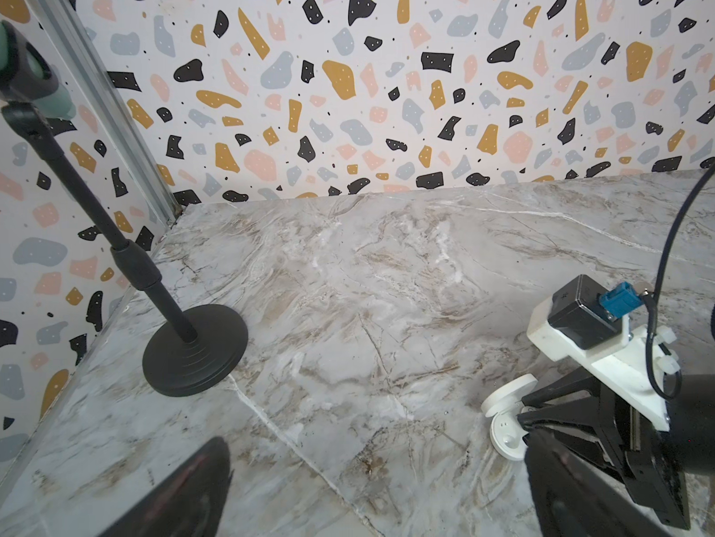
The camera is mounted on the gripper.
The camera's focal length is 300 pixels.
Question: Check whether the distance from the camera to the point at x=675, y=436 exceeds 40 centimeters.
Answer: No.

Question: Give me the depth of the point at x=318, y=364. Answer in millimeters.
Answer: The point at x=318, y=364 sits about 349 millimeters away.

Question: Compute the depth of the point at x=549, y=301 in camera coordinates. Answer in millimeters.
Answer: Its depth is about 195 millimeters.

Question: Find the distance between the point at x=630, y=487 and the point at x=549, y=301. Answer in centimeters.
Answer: Around 12.6 centimeters, point to point.

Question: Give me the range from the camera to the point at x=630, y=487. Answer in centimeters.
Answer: The point at x=630, y=487 sits about 18.0 centimeters away.

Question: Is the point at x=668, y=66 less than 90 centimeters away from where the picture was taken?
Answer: Yes.

